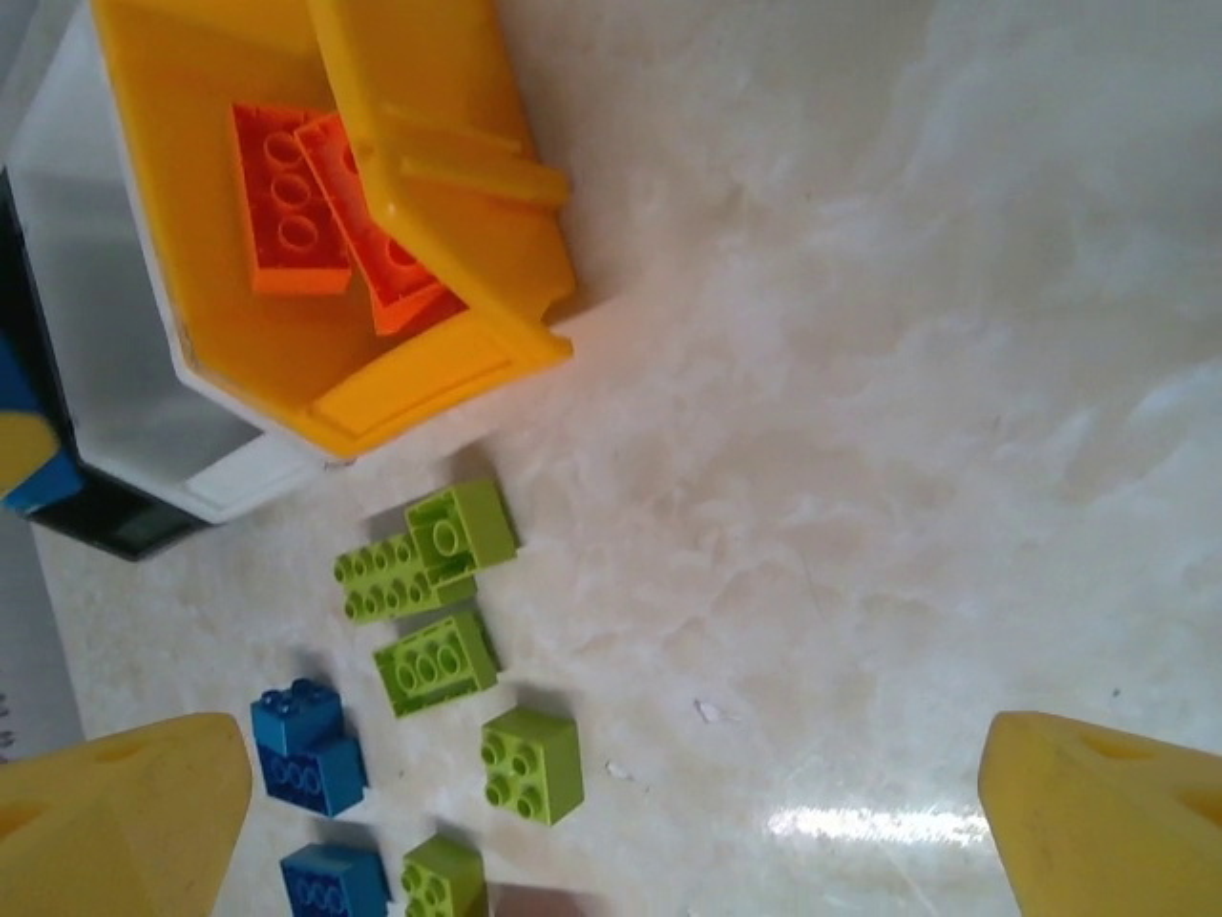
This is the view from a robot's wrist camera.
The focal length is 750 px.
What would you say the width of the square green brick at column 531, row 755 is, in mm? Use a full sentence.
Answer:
The square green brick at column 531, row 755 is roughly 36 millimeters across.
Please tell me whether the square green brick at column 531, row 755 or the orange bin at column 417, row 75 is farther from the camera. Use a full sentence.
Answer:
Of the two, the square green brick at column 531, row 755 and the orange bin at column 417, row 75, the farther is the square green brick.
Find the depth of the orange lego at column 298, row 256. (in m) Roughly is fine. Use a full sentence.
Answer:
The z-distance from the camera to the orange lego at column 298, row 256 is 0.26 meters.
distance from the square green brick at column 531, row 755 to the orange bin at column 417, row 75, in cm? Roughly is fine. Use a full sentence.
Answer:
Measured in 3D, the distance from the square green brick at column 531, row 755 to the orange bin at column 417, row 75 is 22 centimeters.
